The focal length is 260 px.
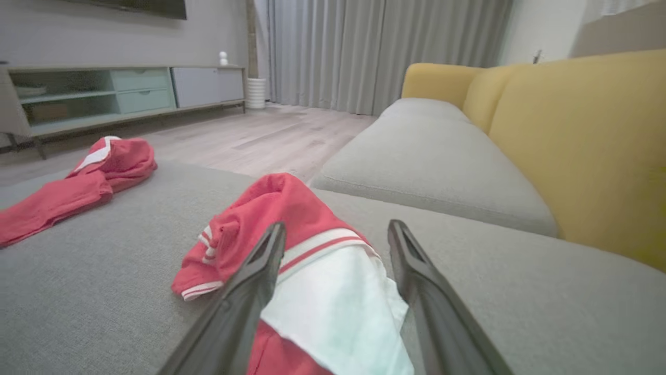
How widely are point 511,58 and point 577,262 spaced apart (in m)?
2.844

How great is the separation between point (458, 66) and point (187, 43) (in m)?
2.605

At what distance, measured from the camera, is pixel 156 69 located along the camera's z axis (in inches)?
74.50

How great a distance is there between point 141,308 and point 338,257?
0.169 m

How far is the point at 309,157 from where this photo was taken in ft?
5.830

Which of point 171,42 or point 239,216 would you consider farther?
point 171,42

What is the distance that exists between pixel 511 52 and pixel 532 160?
2.376 metres

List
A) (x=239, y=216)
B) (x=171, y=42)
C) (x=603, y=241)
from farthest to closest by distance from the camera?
1. (x=171, y=42)
2. (x=603, y=241)
3. (x=239, y=216)

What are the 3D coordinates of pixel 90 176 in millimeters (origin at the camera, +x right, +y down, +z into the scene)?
(-338, -45, 345)

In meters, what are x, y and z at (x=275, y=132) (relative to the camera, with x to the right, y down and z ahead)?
(-0.522, -0.683, 2.302)

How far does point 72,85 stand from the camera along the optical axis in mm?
1520

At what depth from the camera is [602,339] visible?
213 millimetres

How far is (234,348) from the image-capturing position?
64 mm

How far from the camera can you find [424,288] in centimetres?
7.7

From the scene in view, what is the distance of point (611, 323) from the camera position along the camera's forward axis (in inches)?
9.07

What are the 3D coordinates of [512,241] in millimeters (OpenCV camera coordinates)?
(248, 46, 350)

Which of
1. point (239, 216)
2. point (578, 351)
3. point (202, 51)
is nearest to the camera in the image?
point (239, 216)

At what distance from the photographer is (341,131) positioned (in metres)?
2.542

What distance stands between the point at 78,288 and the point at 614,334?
0.488 metres

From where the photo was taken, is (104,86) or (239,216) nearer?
(239,216)

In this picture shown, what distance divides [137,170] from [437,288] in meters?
0.469

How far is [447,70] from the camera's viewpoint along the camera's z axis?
237.8cm

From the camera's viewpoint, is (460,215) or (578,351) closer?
(578,351)
